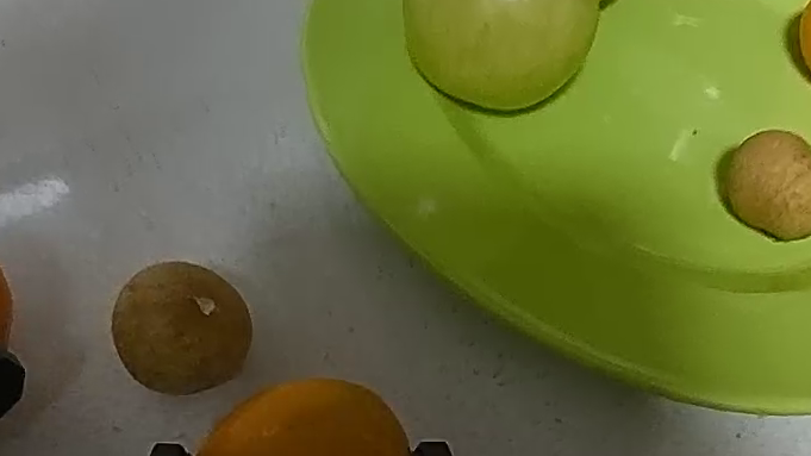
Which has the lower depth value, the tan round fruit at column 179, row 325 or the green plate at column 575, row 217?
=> The tan round fruit.
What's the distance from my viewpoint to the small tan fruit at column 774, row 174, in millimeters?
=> 144 millimeters.
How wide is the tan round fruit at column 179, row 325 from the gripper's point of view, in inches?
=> 1.1 inches.
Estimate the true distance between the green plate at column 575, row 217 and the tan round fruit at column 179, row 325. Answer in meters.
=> 0.095 meters.
